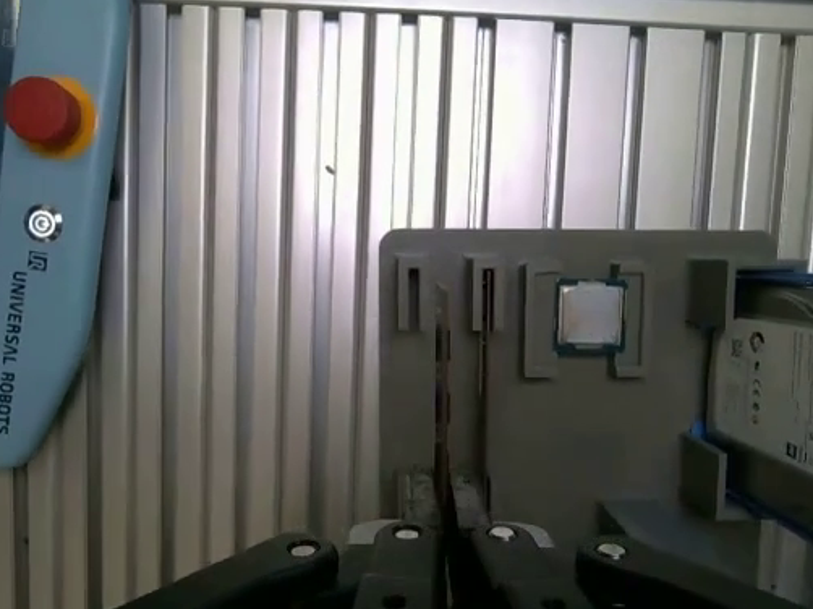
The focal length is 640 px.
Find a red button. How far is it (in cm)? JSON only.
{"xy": [41, 109], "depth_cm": 27.3}
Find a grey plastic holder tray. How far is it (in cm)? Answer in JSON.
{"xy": [583, 430], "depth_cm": 33.5}
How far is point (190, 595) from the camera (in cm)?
9.8
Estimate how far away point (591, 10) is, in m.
0.324
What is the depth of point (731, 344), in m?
0.308
